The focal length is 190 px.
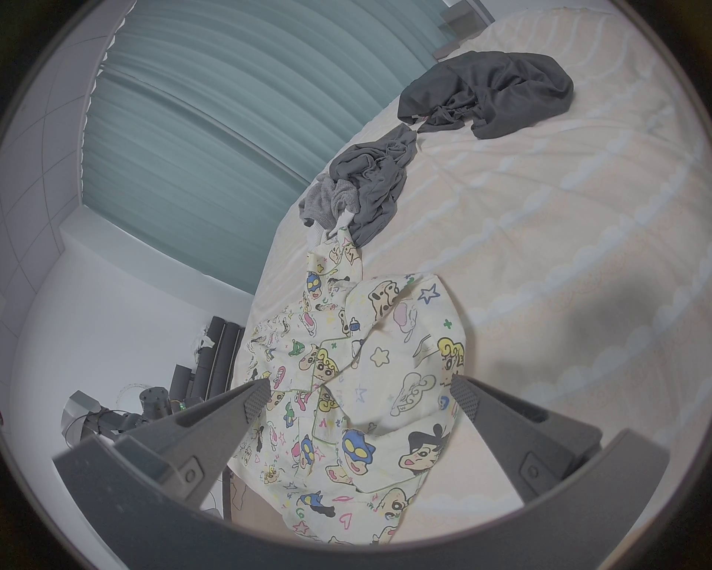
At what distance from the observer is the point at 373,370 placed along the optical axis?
0.682 feet

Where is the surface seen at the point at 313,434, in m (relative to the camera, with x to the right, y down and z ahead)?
(-0.051, 0.179, 0.193)

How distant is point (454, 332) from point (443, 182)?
0.22 m

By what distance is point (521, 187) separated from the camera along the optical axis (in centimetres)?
15.3

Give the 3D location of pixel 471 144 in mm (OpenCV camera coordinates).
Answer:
(183, -221, 231)

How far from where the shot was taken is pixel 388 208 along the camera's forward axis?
313 millimetres

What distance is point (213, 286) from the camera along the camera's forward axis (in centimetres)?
199.5

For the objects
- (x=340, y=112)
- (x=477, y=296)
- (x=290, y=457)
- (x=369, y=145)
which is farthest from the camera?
(x=340, y=112)

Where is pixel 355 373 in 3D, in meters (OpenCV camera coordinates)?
(0.000, 0.110, 0.228)

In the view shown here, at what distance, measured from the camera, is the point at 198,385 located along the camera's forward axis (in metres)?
1.41

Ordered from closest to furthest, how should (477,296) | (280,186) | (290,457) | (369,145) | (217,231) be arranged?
(477,296) < (290,457) < (369,145) < (280,186) < (217,231)

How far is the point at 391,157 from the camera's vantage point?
0.33 meters

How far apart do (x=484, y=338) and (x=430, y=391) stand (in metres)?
0.07

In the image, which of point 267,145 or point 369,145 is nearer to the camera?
point 369,145

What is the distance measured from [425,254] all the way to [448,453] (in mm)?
206

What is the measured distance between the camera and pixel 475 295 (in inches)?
6.30

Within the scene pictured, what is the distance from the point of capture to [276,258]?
2.889 feet

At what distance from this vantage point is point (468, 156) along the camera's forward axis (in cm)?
22.8

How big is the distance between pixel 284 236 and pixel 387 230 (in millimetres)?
807

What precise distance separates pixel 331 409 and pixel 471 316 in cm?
20.1

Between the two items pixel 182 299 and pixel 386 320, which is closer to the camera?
pixel 386 320

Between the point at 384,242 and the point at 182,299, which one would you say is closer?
the point at 384,242

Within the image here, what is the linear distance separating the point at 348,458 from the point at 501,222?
0.27m
